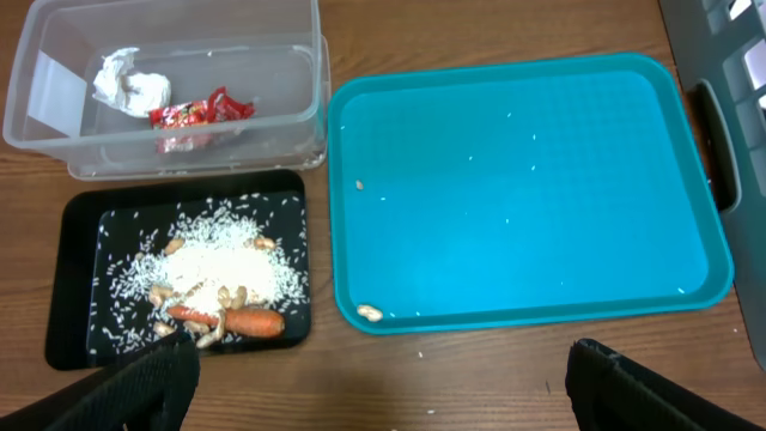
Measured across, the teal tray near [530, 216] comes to four hundred thirteen millimetres.
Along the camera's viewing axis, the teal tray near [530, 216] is four hundred thirty-three millimetres out.
